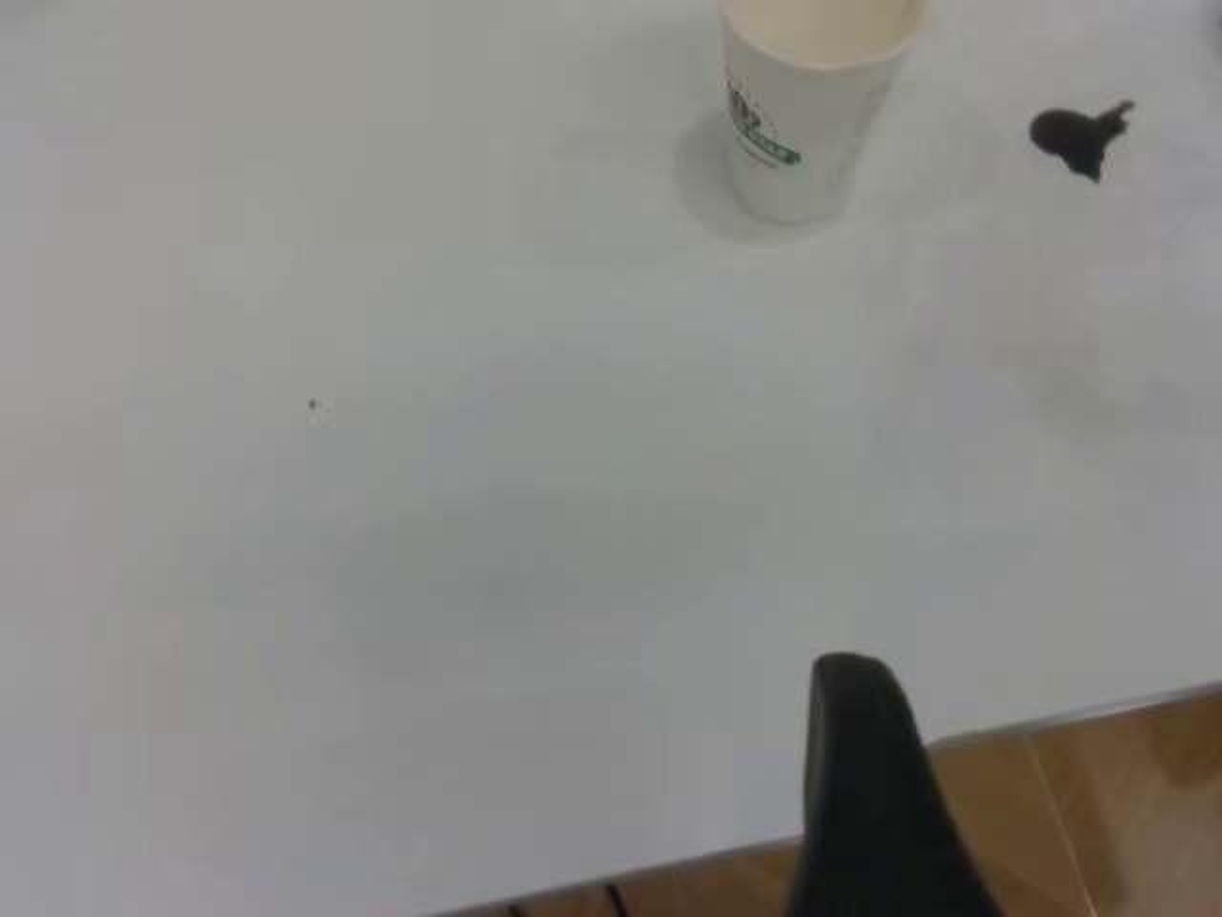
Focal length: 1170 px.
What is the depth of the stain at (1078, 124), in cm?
59.3
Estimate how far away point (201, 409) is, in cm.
54.5
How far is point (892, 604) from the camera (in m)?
0.497
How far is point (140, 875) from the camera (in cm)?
45.7
